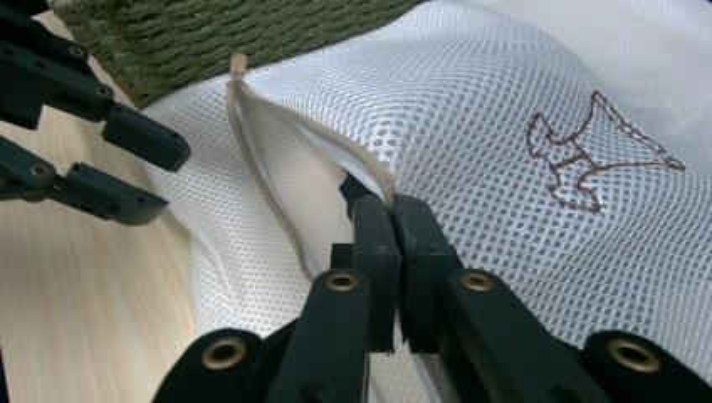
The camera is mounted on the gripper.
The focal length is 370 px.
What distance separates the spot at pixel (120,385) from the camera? 201 mm.
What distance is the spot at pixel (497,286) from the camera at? 71 mm.
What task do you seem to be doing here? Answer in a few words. Opening or closing a zippered bag
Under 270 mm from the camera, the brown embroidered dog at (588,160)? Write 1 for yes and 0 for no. 1
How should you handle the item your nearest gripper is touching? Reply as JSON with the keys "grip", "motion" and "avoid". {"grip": "pinch the edge firmly but gently", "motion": "slow and smooth", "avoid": "snagging or tearing the mesh"}
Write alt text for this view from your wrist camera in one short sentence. A black robot gripper pinches the edge of a partly open zipper on a white mesh bag, with another gripper at the left.
